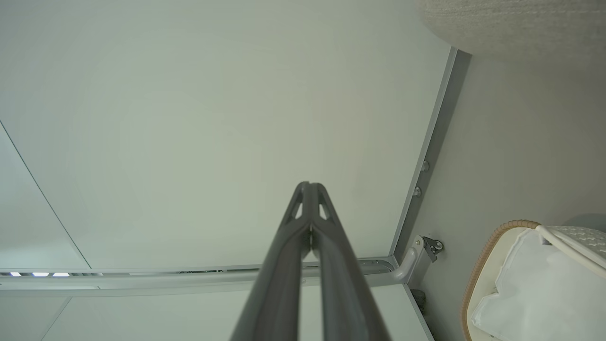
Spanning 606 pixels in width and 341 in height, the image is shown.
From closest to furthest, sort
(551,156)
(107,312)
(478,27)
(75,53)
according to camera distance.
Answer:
(478,27) < (551,156) < (75,53) < (107,312)

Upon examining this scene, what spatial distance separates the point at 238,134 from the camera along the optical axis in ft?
2.057

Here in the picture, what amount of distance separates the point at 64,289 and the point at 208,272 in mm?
474

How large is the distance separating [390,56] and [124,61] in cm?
62.7

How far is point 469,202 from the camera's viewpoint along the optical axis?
612mm

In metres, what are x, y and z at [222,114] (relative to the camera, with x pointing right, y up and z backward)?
(-0.206, 0.143, -0.596)

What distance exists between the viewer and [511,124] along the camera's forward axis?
49.1cm

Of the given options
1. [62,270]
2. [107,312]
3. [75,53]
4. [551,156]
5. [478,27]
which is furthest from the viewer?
[62,270]

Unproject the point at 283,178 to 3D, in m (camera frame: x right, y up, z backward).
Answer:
(-0.058, -0.027, -0.708)

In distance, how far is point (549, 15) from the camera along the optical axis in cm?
14.1

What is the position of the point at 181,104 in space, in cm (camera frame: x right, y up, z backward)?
(-30.1, 16.4, -57.2)

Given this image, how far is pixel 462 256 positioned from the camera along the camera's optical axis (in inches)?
25.14

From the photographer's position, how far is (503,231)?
357 mm

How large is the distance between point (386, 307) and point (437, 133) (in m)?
0.581

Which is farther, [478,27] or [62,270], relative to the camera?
[62,270]

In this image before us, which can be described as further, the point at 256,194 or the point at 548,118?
the point at 256,194

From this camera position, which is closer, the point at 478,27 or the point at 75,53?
the point at 478,27

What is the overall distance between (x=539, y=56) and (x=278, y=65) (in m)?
0.481

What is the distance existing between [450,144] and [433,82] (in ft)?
0.651

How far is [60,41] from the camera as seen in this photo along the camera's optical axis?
0.478m

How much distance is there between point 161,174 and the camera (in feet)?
2.159

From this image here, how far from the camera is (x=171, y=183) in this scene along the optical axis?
0.675 m

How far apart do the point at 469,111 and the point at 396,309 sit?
24.85 inches
